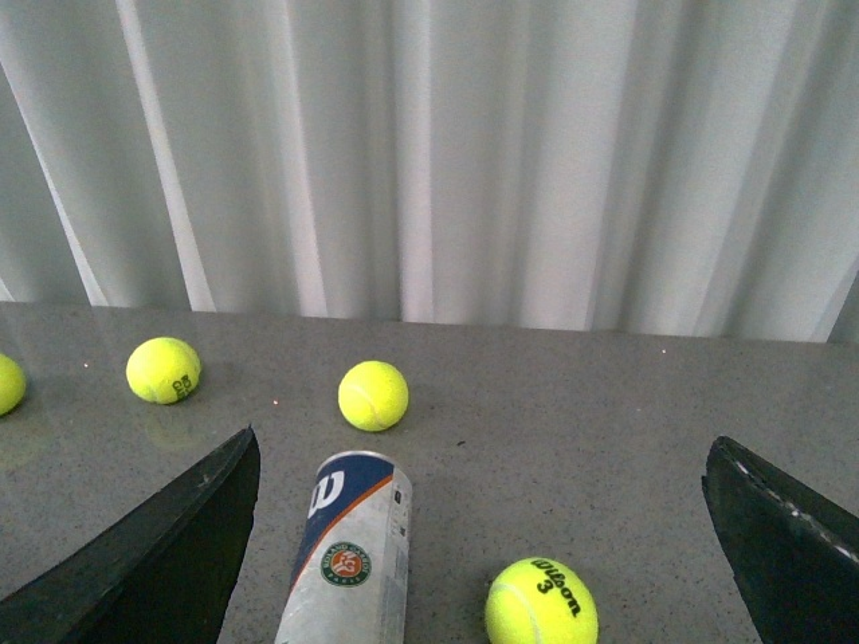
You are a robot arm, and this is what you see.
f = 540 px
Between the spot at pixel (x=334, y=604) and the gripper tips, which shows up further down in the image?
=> the spot at pixel (x=334, y=604)
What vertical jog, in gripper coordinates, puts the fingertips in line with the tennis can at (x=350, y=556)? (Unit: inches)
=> 8.5 in down
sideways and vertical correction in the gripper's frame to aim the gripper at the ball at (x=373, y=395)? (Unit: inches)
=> 2.4 in to the left; 9.2 in down
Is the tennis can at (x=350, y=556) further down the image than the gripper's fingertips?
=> yes
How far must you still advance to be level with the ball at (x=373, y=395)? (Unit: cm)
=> 32.6 cm
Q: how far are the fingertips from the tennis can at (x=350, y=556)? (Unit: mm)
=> 263 mm
